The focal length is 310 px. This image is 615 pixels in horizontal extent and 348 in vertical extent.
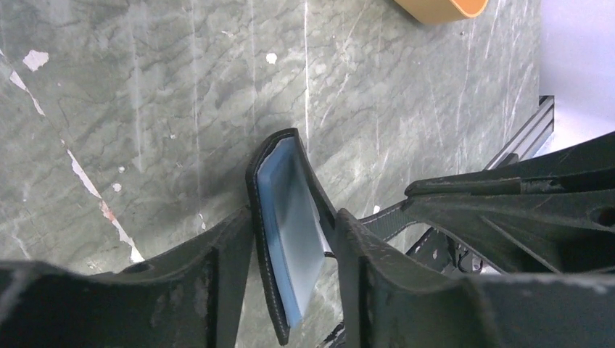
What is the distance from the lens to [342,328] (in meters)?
0.277

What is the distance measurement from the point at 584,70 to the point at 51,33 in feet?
2.236

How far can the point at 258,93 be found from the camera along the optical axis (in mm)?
188

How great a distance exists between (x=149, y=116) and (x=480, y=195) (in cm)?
16.8

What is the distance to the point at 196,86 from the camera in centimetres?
16.5

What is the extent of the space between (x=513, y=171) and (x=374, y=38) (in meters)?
0.149

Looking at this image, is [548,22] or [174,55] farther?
[548,22]

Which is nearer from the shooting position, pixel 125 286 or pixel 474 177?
pixel 125 286

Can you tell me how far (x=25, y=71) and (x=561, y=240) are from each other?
0.813ft

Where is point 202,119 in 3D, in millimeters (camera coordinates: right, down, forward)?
(-57, -31, 170)

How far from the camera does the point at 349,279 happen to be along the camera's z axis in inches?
4.10

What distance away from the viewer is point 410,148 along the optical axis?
0.299 meters

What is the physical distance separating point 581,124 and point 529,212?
0.573 metres

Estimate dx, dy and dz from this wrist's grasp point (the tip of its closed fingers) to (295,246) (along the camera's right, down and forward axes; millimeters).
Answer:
(0, 19, 12)

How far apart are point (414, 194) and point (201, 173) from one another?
0.385 ft

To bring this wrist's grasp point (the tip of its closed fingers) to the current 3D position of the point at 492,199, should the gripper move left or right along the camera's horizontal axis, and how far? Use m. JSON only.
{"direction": "right", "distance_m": 0.093}

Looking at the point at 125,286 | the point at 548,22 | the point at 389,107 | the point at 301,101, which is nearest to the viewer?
the point at 125,286

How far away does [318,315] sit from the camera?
0.254m

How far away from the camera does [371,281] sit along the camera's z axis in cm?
7.3

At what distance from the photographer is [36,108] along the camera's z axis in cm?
12.7

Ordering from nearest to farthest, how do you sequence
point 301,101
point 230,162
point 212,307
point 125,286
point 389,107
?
point 125,286 < point 212,307 < point 230,162 < point 301,101 < point 389,107

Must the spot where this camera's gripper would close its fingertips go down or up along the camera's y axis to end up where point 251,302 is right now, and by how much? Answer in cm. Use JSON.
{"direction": "down", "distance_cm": 6.8}

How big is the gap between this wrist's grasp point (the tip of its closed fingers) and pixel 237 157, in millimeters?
58

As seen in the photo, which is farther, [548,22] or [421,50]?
[548,22]

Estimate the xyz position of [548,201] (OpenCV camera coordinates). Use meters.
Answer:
(0.105, 0.011, 0.134)

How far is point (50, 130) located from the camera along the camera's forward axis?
0.427ft

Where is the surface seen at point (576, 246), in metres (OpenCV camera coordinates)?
(0.128, 0.034, 0.147)
